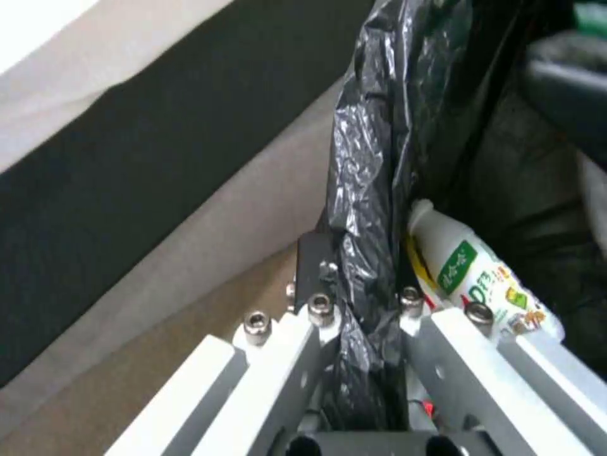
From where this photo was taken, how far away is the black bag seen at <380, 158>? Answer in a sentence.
The depth is 0.108 m.

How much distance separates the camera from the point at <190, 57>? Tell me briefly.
0.216 m from the camera.

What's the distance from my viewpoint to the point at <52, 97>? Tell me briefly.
Somewhere near 0.153 m.

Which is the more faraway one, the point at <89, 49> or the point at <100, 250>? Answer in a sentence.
The point at <100, 250> is deeper.

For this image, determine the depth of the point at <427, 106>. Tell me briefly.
About 0.111 m from the camera.

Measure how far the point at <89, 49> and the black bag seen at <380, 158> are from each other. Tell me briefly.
0.147 m

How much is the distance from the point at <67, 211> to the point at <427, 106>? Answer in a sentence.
I get 0.225 m.

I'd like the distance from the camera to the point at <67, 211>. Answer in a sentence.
It's roughly 0.204 m from the lens.

